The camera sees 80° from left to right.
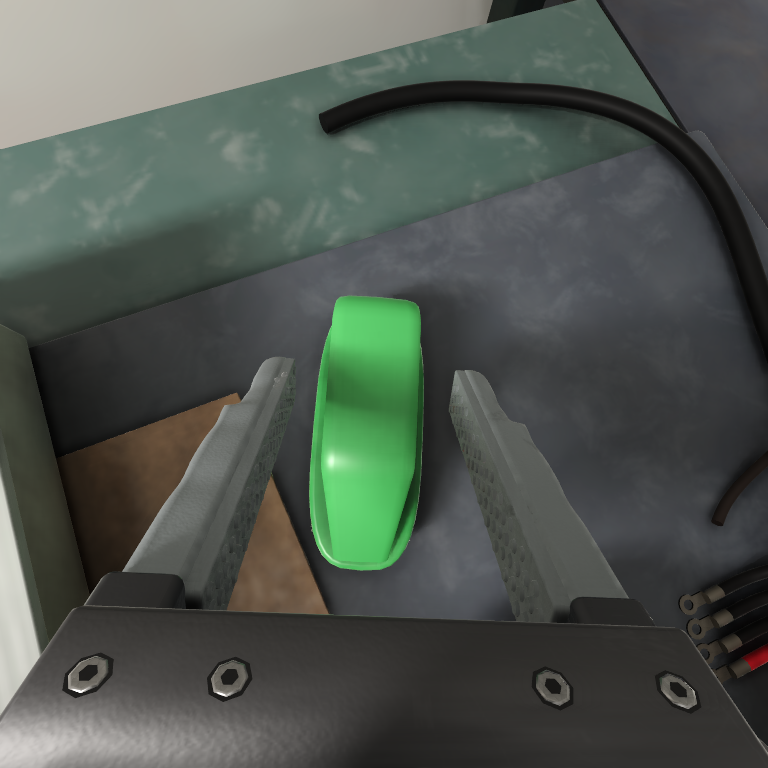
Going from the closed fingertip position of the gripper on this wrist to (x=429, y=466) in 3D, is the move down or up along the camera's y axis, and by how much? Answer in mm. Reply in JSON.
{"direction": "down", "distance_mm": 40}

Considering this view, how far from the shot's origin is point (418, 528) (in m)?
0.218

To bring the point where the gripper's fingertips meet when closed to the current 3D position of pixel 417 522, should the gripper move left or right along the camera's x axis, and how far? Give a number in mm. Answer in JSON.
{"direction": "right", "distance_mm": 20}

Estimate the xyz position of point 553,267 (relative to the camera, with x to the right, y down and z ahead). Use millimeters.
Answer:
(96, -66, 258)

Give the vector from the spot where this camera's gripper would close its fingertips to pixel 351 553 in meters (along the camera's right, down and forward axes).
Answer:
(-0.009, 0.067, 0.013)

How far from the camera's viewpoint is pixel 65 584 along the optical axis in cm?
18.4

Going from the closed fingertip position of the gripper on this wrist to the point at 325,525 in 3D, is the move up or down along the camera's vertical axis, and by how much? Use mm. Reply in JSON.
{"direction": "down", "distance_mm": 57}

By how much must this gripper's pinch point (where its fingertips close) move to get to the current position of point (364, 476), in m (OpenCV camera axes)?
(-0.004, 0.034, 0.001)

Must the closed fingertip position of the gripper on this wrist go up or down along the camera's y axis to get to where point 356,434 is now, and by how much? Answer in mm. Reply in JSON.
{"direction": "down", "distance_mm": 19}

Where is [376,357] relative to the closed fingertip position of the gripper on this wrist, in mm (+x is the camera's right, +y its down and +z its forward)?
(1, -11, 10)

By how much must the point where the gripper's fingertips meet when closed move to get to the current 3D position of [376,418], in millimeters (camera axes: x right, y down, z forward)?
(1, 13, 4)

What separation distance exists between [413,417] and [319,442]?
0.045 m

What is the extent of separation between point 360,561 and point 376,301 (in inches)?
4.12

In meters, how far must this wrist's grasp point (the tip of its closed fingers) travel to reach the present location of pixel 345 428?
0.020

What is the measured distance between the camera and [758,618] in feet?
0.716

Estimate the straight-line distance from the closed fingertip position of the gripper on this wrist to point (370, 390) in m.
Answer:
0.007

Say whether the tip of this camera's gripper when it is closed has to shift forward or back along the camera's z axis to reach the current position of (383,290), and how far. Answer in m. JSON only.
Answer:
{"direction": "forward", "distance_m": 0.079}

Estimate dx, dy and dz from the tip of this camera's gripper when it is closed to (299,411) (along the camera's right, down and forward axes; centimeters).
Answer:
(-3.9, 1.3, 6.0)

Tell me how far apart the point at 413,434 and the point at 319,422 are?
0.046 meters

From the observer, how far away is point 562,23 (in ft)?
1.080
